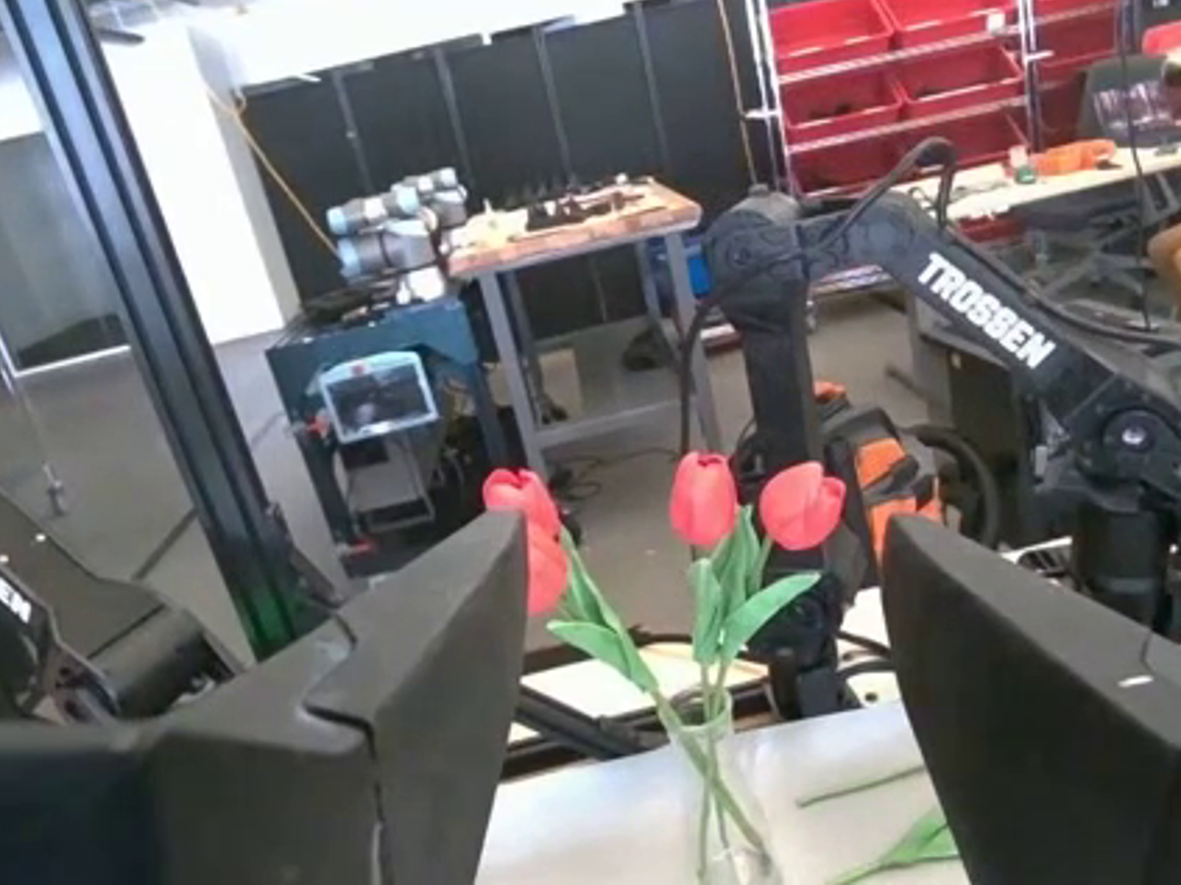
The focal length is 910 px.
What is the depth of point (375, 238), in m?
2.52
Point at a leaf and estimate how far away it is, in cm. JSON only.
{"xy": [755, 610], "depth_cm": 49.7}
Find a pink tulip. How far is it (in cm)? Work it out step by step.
Location: (699, 509)
Opposite edges: (702, 453), (702, 545)
Apparent size = 545 - 453 = 92 px
True size: about 4.7 cm
Distance from the camera = focal length * true size / apparent size = 910 * 4.7 / 92 = 46.5 cm
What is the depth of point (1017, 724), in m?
0.08
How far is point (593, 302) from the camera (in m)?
3.61
